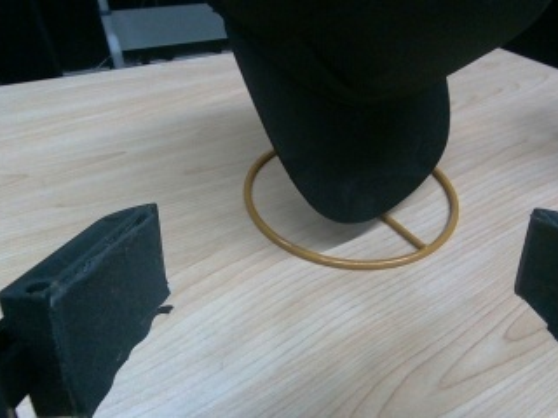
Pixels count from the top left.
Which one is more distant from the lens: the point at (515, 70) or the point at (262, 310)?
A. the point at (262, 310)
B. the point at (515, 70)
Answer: B.
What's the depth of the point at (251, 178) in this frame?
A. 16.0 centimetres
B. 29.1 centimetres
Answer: B.
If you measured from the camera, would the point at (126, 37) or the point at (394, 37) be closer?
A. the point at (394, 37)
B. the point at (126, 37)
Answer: A.
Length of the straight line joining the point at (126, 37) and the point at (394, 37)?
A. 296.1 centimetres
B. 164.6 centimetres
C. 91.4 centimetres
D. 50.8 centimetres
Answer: B.
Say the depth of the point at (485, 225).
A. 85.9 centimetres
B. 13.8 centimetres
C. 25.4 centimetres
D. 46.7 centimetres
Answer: C.
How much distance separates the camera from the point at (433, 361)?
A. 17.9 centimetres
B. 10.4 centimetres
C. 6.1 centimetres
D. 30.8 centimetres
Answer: A.
